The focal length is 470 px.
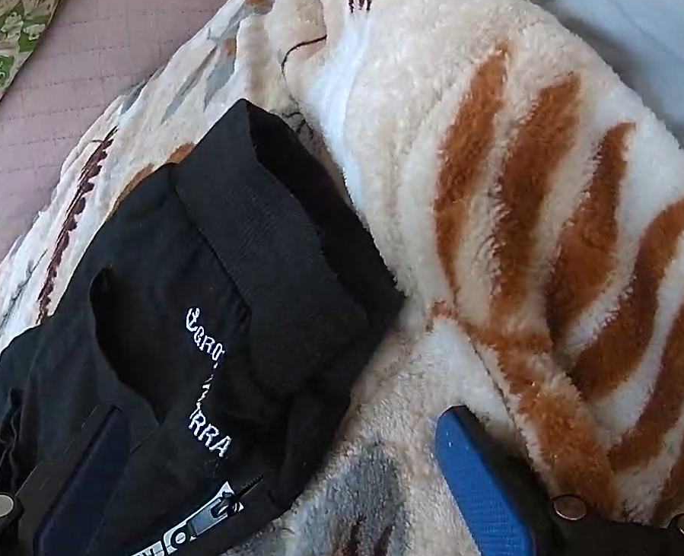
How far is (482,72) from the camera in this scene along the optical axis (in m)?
0.083

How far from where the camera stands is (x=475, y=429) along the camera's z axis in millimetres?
99

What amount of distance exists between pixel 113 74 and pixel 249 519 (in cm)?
47.7

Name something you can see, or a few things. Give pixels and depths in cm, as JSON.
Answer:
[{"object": "pants", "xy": [181, 368], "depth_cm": 16.3}, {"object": "leaf-print blanket", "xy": [516, 232], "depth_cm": 8.1}]

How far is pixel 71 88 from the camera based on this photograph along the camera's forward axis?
42.2 cm

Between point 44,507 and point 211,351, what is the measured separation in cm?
9.3

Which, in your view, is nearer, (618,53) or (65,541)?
(65,541)

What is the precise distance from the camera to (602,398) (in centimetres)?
7.7

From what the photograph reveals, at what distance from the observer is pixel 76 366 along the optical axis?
0.635ft

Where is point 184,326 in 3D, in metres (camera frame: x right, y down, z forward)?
(-0.058, 0.018, 0.164)

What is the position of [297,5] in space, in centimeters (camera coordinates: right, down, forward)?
(-2.0, -15.0, 22.6)

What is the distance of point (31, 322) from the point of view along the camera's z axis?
320 mm

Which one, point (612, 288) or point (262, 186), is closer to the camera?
point (612, 288)

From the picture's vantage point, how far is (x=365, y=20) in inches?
5.04

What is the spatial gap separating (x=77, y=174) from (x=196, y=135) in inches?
8.76

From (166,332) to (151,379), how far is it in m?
0.020

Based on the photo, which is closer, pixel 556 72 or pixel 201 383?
pixel 556 72

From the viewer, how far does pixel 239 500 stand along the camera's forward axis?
0.130 metres
